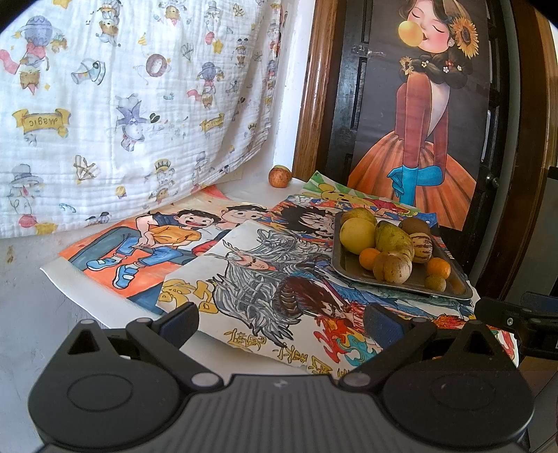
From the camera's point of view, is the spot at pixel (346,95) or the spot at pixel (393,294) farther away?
spot at pixel (346,95)
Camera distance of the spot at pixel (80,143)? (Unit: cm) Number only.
21
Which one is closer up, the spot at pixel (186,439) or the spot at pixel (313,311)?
spot at pixel (186,439)
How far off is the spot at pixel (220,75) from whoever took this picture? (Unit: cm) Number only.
39
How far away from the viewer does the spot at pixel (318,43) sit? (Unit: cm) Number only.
66
